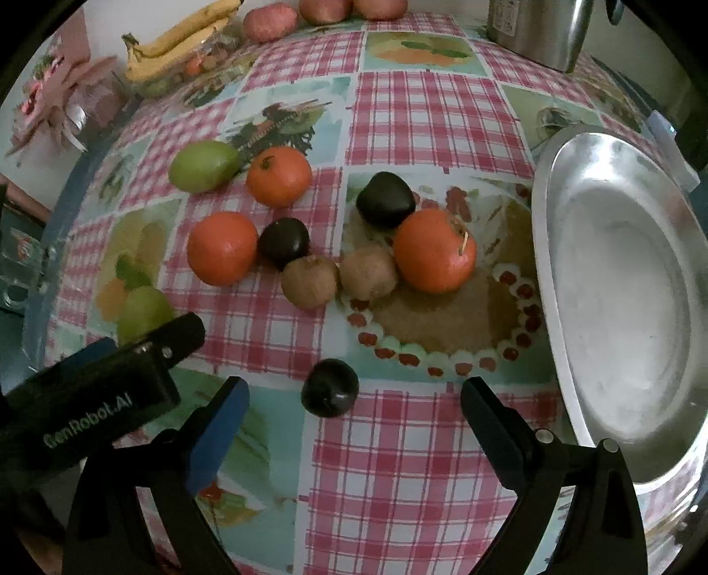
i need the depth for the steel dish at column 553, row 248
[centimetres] Approximately 11.6 cm
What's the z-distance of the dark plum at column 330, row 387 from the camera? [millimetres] Approximately 106 mm
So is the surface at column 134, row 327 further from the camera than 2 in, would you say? Yes
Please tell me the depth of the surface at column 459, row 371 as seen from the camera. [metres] Approximately 0.118 m
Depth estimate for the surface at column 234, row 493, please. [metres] Approximately 0.116 m
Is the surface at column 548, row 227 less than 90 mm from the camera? No
